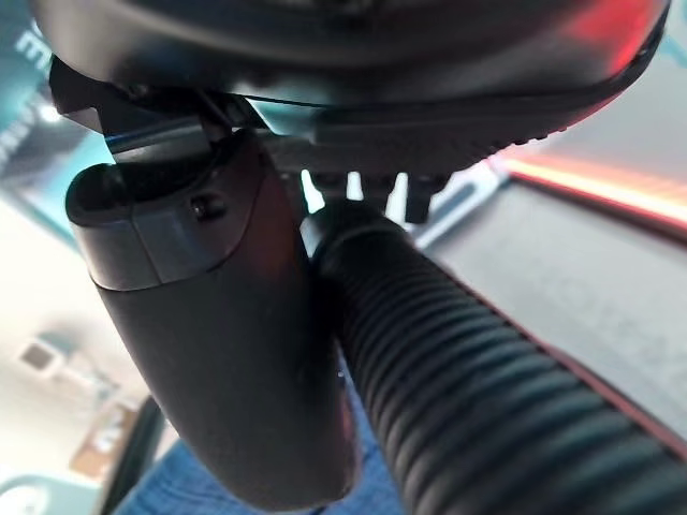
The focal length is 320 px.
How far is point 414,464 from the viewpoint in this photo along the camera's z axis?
0.040 meters

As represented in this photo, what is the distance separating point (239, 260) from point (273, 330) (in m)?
0.015

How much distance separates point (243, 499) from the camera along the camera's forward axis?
0.075 meters

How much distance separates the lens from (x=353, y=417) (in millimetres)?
84

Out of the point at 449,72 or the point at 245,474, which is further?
the point at 245,474

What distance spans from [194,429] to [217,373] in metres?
0.015

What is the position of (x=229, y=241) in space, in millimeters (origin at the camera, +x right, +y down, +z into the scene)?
(-19, -4, 54)

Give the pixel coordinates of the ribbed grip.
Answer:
[472,354]

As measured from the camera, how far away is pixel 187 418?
65mm

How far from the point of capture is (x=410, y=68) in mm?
45

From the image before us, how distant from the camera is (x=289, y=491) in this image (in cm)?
7.6

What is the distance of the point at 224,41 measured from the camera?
0.134ft

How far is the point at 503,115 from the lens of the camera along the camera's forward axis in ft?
0.179

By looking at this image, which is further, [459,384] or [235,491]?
[235,491]

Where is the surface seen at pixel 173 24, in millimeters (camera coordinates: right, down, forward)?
(-21, -30, 39)

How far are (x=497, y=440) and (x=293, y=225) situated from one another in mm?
48

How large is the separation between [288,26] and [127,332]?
55mm
